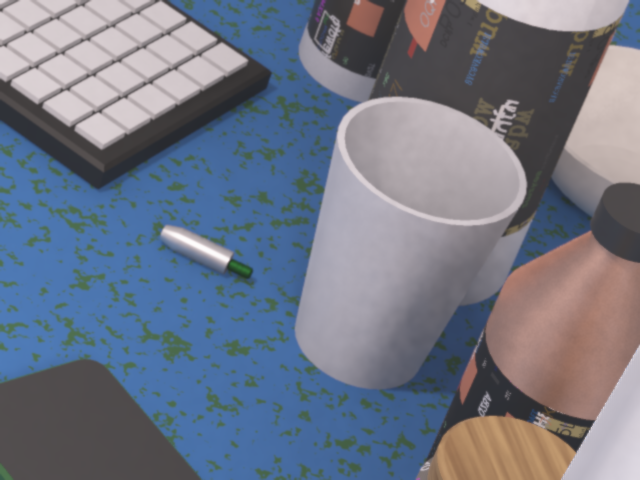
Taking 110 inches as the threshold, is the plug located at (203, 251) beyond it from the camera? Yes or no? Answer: no
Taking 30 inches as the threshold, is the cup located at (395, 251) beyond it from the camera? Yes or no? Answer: yes
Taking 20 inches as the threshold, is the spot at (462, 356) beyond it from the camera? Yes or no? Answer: yes
